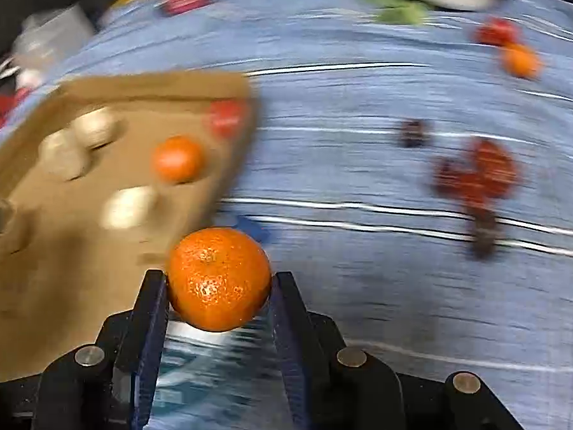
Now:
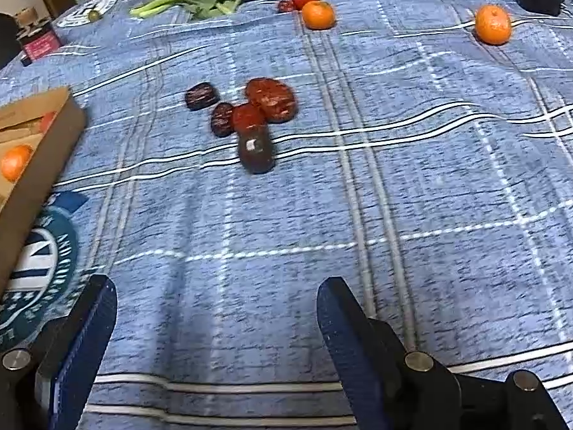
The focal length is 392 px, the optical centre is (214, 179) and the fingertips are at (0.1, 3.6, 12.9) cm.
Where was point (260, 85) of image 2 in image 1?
[483, 143]
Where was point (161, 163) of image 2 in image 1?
[372, 212]
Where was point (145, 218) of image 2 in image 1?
[359, 287]
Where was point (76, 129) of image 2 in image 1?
[249, 127]
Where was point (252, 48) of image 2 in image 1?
[456, 82]
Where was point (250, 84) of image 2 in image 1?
[478, 144]
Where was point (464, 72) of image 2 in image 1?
out of view
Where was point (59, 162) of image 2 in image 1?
[231, 169]
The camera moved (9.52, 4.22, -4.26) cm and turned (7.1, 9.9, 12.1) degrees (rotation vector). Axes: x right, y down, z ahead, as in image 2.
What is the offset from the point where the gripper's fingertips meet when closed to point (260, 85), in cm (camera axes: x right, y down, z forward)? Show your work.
Match in image 1: (483, 143)
Lens distortion: too large to triangulate
Estimated depth ≈ 26.5 cm
Right of the camera ≈ 3.2 cm
Down from the camera ≈ -6.6 cm
From the fingertips = (right, down, depth) − fingertips = (3.2, -6.6, 26.5) − (0.1, 3.6, 12.9) = (3.1, -10.2, 13.6) cm
Between the fingers? no
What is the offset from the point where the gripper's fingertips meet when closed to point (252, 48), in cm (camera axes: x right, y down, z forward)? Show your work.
Match in image 1: (456, 82)
Lens distortion: too large to triangulate
Estimated depth ≈ 33.9 cm
Right of the camera ≈ 3.5 cm
Down from the camera ≈ -11.9 cm
From the fingertips = (right, down, depth) − fingertips = (3.5, -11.9, 33.9) − (0.1, 3.6, 12.9) = (3.4, -15.5, 21.0) cm
Between the fingers? no
